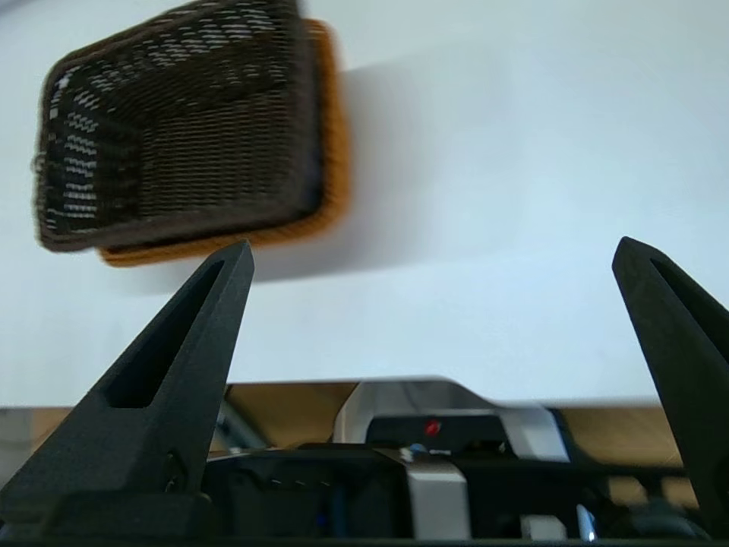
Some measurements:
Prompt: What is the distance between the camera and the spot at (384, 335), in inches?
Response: About 18.7 inches.

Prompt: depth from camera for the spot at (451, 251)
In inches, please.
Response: Around 18.1 inches.

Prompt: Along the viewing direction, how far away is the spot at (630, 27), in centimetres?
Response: That's 42.3 centimetres.

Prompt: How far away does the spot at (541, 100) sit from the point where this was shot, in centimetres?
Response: Estimated at 44.7 centimetres.

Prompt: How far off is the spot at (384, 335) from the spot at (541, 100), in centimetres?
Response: Approximately 26.5 centimetres.

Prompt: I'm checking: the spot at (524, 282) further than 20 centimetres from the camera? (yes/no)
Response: yes

